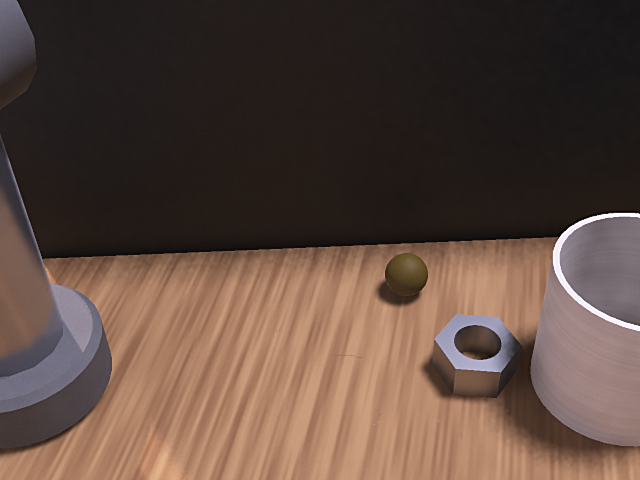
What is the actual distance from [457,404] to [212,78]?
0.21m

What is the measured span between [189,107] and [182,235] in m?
0.09

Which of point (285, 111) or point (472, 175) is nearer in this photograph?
point (285, 111)

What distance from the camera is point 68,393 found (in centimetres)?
39.9

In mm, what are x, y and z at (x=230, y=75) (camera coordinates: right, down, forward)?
(-48, -88, 437)

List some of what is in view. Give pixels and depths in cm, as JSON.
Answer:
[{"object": "nut", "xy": [481, 341], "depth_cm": 43.9}]

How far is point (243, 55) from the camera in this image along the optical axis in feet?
1.41

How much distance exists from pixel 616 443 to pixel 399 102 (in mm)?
208

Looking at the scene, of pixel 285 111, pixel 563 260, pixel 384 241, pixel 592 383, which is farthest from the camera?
pixel 384 241

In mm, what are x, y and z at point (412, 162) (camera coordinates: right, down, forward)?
(54, -45, 476)

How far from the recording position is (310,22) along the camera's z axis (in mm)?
418

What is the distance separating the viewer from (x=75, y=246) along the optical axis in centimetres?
51.0

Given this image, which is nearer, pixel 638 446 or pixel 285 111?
pixel 638 446

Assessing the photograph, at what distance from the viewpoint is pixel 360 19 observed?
0.42 m

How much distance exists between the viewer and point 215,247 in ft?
1.69

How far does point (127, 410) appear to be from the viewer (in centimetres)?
42.2

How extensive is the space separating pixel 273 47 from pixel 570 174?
0.630ft

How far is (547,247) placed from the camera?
50.9 centimetres
